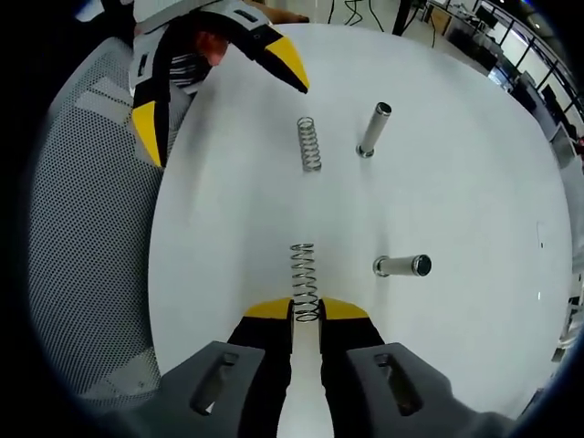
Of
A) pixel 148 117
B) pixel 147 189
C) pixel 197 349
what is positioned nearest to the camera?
pixel 148 117

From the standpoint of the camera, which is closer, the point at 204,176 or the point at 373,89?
the point at 204,176

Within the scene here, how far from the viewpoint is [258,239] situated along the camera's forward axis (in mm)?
145

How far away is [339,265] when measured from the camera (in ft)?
0.451

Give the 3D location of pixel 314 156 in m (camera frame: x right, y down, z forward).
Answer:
(0.013, -0.050, 0.158)

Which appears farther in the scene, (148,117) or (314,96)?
(314,96)

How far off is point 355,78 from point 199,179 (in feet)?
0.729

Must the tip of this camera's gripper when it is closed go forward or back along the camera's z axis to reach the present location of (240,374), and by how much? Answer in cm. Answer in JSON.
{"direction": "back", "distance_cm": 8.3}

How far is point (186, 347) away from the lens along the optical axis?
121 mm

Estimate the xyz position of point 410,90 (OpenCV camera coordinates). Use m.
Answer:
(0.152, -0.171, 0.191)

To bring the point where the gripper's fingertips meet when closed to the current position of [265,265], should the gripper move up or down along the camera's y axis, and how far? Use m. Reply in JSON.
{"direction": "up", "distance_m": 0.024}

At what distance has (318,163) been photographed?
0.511ft

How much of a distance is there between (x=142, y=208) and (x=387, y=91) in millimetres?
328

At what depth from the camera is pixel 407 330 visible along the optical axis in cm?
11.9

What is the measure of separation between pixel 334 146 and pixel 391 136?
6.4 cm

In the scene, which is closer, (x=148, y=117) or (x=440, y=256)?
(x=148, y=117)

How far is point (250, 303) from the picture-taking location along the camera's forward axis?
0.132 meters

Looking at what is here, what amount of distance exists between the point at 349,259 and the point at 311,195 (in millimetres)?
58

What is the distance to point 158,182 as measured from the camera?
189 millimetres

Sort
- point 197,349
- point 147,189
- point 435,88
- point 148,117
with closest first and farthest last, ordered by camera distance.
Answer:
point 148,117 < point 197,349 < point 147,189 < point 435,88

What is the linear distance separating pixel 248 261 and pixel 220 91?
213 mm

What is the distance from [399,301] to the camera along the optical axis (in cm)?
12.7

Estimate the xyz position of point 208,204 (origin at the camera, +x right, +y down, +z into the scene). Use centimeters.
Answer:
(-7.9, -1.0, 15.5)

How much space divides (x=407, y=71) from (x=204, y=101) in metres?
0.305

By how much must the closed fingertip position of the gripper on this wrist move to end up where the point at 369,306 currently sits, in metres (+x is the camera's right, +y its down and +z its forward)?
(0.049, 0.006, 0.003)

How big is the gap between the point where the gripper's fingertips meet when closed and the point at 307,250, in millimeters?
40

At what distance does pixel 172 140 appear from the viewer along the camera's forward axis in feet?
0.617
